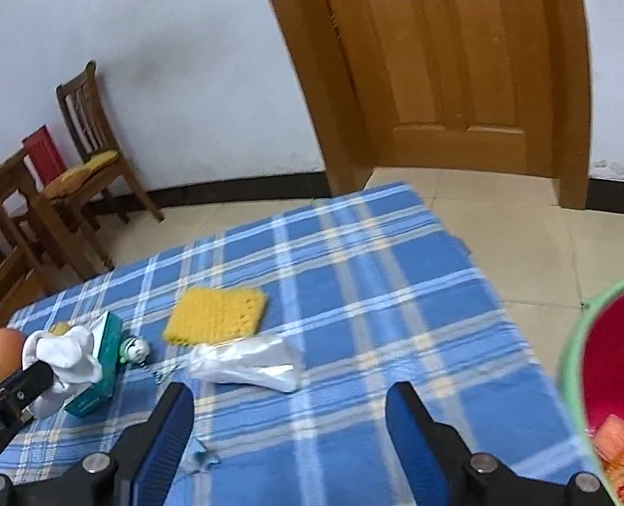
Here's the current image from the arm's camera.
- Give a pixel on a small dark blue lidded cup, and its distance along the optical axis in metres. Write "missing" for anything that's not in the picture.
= missing
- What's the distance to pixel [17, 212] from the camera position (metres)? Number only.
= 1.80
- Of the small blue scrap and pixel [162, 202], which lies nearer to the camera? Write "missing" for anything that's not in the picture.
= small blue scrap
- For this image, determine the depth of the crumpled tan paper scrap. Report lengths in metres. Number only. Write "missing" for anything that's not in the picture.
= missing
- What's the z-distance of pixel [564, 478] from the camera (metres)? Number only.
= 0.14
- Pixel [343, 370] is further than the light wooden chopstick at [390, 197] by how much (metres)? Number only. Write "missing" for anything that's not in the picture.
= missing
